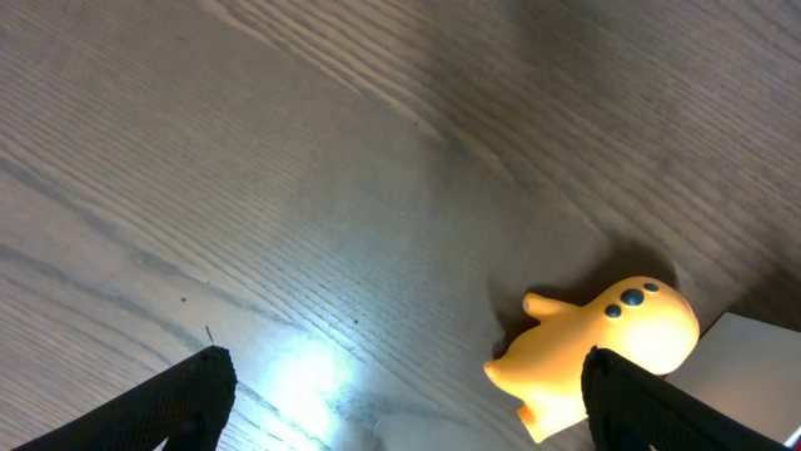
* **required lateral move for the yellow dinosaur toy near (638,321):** Right.
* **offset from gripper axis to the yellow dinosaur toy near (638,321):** 15.0 cm right / 9.5 cm down.
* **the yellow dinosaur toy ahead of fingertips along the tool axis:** 13.4 cm.
